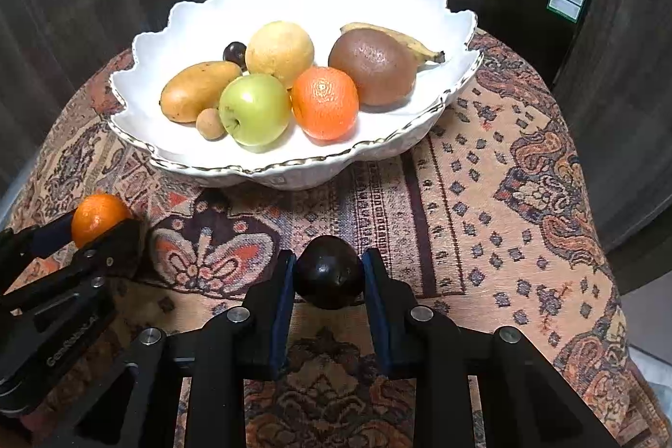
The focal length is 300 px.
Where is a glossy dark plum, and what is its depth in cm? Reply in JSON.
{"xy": [327, 273], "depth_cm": 10.6}
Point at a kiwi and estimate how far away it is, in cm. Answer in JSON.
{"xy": [381, 65], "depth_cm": 18.2}
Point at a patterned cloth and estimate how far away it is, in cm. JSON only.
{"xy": [481, 216], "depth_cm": 16.7}
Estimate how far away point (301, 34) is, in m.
0.21
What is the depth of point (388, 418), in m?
0.11
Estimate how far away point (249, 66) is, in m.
0.21
